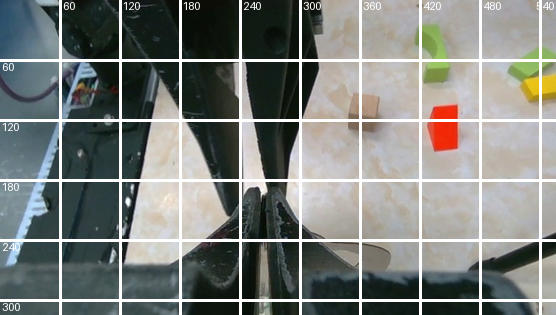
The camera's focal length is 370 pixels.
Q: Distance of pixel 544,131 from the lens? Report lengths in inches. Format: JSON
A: {"result_in": 15.6}
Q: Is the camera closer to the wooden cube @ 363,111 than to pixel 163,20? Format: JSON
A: {"result": false}
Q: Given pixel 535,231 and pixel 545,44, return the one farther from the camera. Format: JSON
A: {"result": "pixel 545,44"}
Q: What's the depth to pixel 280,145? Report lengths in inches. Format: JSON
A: {"result_in": 5.8}
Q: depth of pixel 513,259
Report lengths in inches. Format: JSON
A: {"result_in": 11.5}
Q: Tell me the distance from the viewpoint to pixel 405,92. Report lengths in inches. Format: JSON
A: {"result_in": 17.6}
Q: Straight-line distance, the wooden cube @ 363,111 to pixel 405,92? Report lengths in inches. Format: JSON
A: {"result_in": 3.1}
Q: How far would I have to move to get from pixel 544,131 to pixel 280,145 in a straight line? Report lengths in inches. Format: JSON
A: {"result_in": 14.9}
